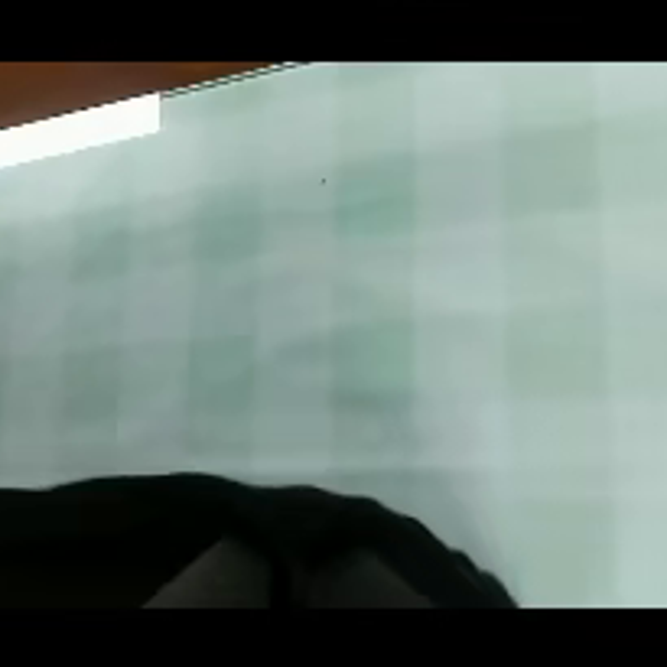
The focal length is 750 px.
Which is further into the scene, the spot at (603,125) or the spot at (346,571)? Use a full sentence.
Of the spot at (603,125) and the spot at (346,571), the camera is farther from the spot at (603,125).
What's the distance from my viewpoint to the spot at (554,287)? Use a full sentence.
Measured from the camera, the spot at (554,287) is 32.6 cm away.
What depth does the camera see the spot at (108,411) at? Use a full sentence.
The z-distance from the camera to the spot at (108,411) is 39.0 cm.
Tell me if the spot at (636,473) is beyond 51 cm from the camera. Reply YES or NO.
NO
